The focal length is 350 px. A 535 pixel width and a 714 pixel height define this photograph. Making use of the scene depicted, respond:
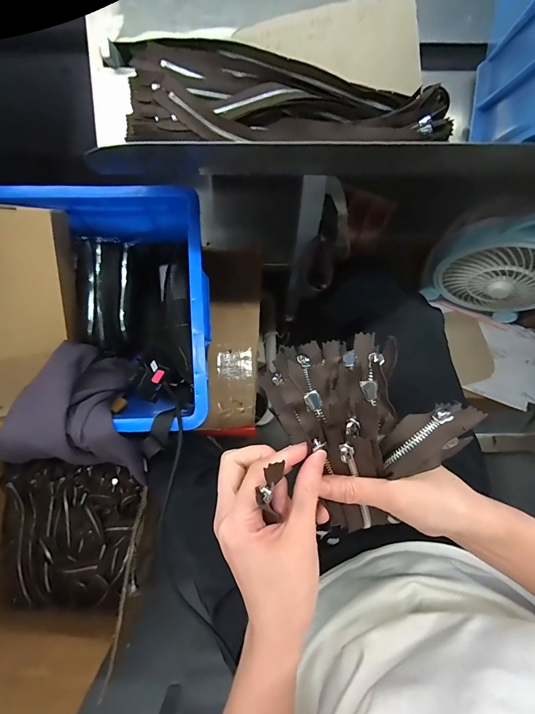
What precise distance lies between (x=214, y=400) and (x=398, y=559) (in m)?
0.427

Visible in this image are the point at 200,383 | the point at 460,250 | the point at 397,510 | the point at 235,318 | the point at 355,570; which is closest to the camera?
the point at 397,510

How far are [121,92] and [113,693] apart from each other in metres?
1.638

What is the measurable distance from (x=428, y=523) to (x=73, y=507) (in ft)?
2.845

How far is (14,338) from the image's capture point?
1.803 ft

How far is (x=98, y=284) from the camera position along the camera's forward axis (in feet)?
1.835

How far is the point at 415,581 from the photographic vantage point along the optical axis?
33.7cm

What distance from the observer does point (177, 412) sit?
483 mm

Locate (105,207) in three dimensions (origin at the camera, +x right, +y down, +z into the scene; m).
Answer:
(-0.260, -0.239, 0.555)

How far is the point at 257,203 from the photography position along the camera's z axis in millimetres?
861

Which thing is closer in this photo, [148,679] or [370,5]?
[370,5]

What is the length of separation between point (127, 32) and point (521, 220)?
1.813 feet

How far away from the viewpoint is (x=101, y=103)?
42.3 cm

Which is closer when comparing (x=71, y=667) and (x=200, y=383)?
(x=200, y=383)

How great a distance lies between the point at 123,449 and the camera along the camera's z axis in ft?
1.653

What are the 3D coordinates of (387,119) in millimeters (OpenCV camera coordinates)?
(134, -264, 385)

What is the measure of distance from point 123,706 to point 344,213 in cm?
165.5

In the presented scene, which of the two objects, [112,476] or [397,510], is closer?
[397,510]

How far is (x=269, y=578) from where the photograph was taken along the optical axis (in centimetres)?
21.3

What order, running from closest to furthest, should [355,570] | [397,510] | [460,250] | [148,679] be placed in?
[397,510] < [355,570] < [460,250] < [148,679]

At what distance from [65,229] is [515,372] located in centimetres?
83.7

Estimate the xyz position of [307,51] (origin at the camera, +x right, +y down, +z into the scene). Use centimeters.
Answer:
(4.6, -35.6, 40.4)

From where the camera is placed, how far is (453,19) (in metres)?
0.407
